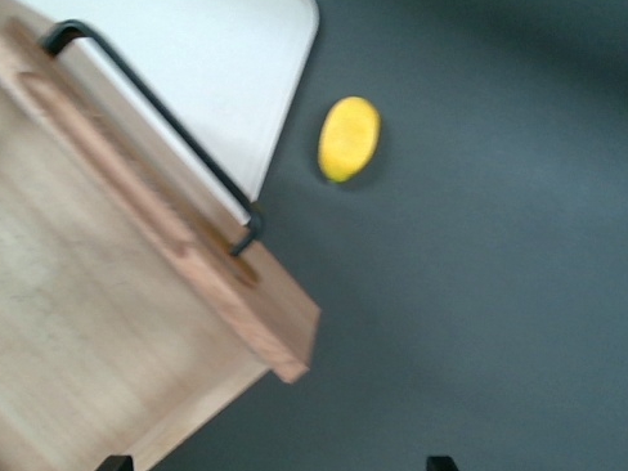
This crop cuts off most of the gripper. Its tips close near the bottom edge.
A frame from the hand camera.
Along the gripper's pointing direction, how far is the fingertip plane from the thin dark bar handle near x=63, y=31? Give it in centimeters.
Estimated 15 centimeters.
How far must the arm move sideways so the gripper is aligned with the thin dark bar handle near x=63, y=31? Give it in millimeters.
It comes to 128 millimeters to the left.
